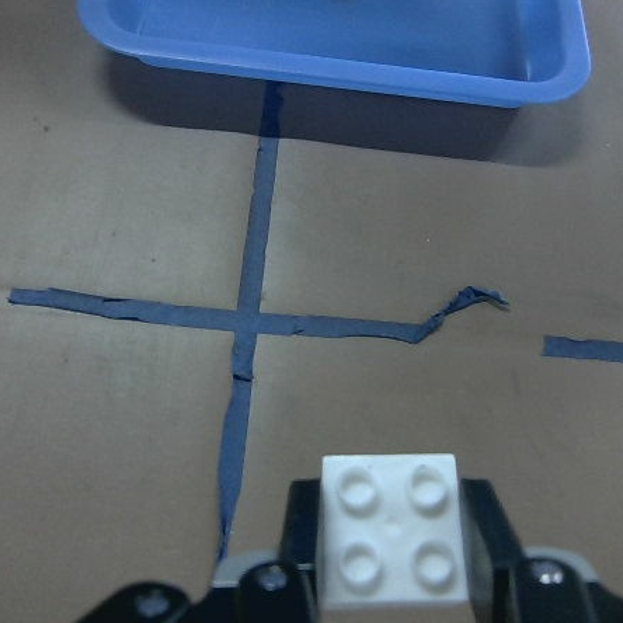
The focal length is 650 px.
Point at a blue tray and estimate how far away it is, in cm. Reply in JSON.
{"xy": [453, 25], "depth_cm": 39.1}
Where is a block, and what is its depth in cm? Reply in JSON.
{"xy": [390, 552], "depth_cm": 13.8}
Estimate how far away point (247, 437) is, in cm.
26.5
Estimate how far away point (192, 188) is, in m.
0.32
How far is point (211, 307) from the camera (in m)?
0.29
